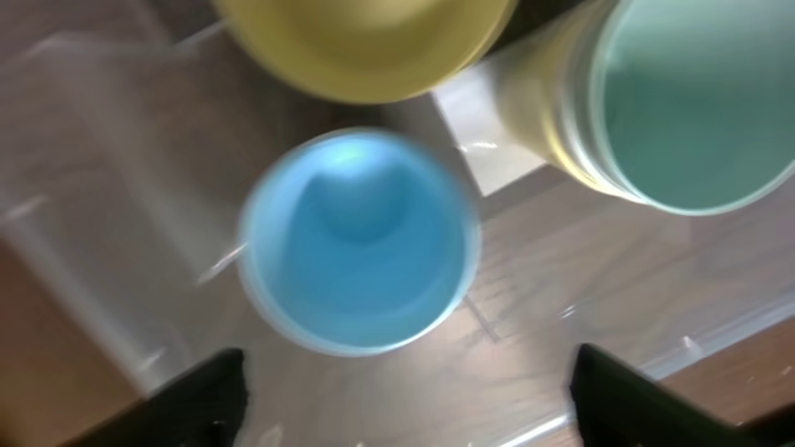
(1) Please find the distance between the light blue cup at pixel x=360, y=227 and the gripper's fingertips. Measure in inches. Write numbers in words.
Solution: Six inches.
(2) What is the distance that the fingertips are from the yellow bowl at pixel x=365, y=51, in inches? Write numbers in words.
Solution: Six inches.
